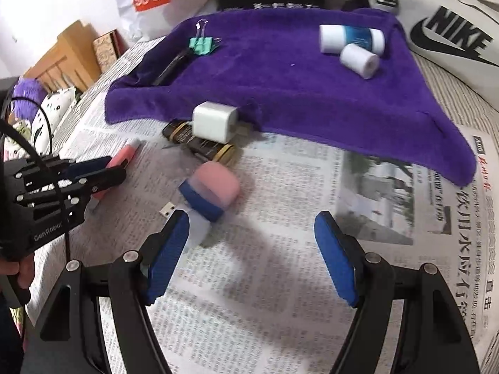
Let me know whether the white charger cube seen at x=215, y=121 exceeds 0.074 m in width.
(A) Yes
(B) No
(B) No
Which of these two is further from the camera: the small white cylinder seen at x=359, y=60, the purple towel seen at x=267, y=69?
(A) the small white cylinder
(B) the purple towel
(B) the purple towel
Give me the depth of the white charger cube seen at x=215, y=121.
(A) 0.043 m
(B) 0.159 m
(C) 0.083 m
(B) 0.159 m
